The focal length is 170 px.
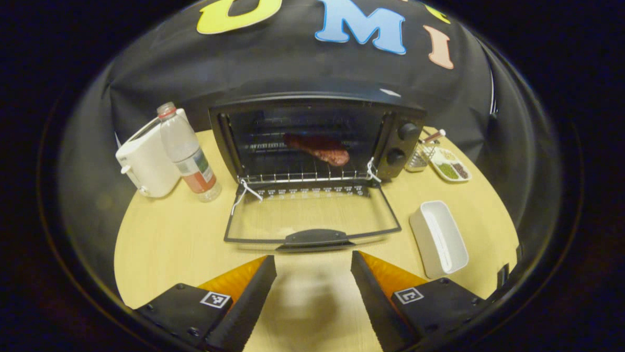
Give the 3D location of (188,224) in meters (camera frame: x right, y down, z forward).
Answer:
(-0.246, 0.107, 0.251)

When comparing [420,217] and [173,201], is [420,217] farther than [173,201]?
No

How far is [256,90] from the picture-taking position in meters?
0.239

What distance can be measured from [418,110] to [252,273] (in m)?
0.327

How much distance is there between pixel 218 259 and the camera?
210mm

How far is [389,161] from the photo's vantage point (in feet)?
0.955

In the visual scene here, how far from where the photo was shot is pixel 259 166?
341 mm

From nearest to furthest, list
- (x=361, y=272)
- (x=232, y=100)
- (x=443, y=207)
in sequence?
(x=361, y=272) → (x=232, y=100) → (x=443, y=207)

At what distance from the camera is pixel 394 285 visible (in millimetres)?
73

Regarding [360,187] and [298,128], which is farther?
[298,128]

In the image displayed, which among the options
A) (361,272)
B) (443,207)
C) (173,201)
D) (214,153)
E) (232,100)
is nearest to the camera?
(361,272)

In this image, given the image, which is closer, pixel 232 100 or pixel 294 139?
pixel 232 100

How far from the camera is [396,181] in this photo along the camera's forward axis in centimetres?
34.7

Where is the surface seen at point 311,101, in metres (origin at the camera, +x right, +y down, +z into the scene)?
(-0.001, -0.113, 0.205)

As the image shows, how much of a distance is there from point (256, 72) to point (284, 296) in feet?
2.086

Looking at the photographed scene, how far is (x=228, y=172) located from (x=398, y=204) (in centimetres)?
38.2

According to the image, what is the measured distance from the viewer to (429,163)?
401 millimetres

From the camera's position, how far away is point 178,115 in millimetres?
188

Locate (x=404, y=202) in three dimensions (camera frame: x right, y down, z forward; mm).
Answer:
(188, 61, 301)

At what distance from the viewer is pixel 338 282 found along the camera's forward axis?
19.3cm

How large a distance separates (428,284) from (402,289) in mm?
17

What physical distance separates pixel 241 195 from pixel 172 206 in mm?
202

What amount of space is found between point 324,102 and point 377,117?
0.110 meters
